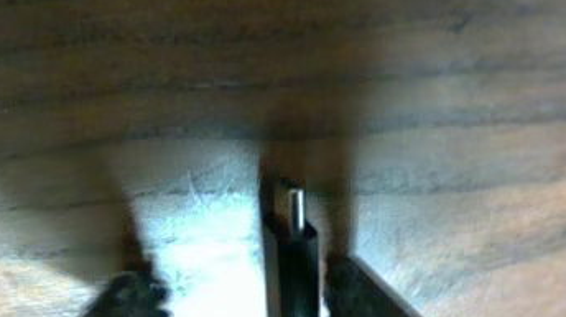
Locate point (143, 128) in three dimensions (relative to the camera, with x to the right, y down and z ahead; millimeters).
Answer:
(-21, -4, 78)

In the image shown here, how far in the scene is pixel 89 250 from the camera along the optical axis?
3.52 inches

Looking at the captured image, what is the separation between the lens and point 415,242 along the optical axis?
99 mm

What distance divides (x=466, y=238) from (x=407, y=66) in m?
0.038

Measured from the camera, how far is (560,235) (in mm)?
103

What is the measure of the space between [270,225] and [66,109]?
0.036 metres

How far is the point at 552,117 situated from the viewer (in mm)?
87

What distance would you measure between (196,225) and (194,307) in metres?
0.020

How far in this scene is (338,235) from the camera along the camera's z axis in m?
0.096

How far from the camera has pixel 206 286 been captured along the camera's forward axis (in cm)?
9.8

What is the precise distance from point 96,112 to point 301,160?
3.2 cm

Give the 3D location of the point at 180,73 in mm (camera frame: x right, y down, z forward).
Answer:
(-15, -12, 74)

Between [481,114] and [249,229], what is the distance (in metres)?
0.041

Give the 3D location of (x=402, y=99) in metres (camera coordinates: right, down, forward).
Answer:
(0.017, -0.009, 0.081)

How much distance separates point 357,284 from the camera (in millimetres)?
84

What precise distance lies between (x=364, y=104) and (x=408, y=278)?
0.130ft

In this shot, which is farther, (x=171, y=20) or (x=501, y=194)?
(x=501, y=194)

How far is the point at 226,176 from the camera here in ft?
0.278

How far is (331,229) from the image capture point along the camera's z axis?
94 mm

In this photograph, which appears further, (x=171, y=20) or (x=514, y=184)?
(x=514, y=184)
